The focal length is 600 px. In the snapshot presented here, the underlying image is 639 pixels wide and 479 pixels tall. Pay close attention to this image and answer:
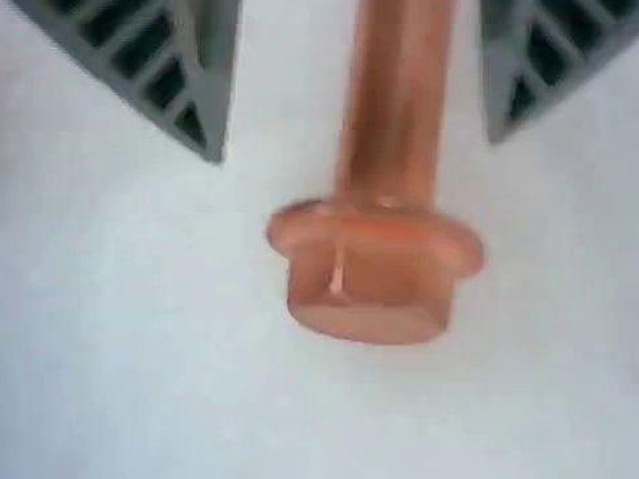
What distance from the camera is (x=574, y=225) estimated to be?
0.469 feet

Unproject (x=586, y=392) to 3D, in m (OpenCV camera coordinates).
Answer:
(0.065, 0.037, 0.153)

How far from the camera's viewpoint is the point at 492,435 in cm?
15.4

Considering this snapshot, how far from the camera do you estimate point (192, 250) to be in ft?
0.45

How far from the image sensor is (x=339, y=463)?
0.15 metres

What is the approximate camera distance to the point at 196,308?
0.14m

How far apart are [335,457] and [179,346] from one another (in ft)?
0.16

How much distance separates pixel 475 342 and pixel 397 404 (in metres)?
0.02

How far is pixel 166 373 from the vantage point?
14.3 centimetres

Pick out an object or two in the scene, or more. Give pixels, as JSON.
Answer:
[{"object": "copper bolt", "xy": [375, 258]}]

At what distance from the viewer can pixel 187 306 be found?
0.14 m

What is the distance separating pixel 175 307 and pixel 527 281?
0.08 meters

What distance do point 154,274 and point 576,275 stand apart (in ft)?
0.32

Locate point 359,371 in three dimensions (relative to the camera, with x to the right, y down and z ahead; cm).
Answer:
(1.0, 3.2, 14.7)

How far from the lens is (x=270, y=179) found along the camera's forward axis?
13.4cm
